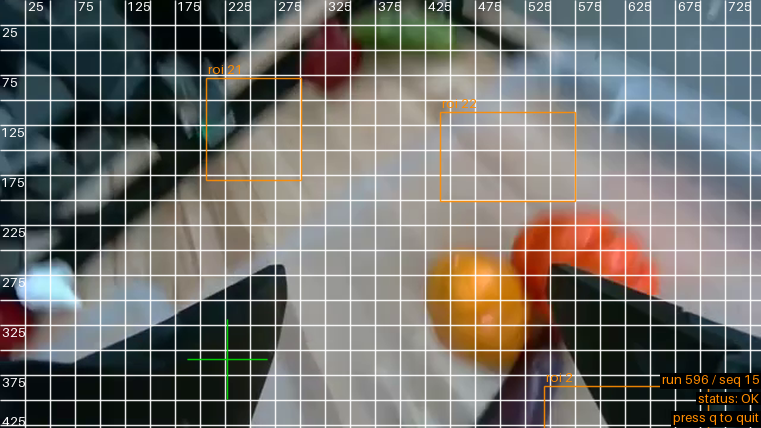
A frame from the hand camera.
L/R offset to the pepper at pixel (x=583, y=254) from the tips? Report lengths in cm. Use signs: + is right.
+9.5
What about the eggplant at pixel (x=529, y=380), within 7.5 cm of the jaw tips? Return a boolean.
False
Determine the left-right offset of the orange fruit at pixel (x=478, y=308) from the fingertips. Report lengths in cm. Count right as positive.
+4.1
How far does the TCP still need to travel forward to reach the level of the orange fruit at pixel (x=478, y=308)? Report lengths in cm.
9.3
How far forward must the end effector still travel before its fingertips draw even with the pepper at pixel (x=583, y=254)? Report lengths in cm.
9.3
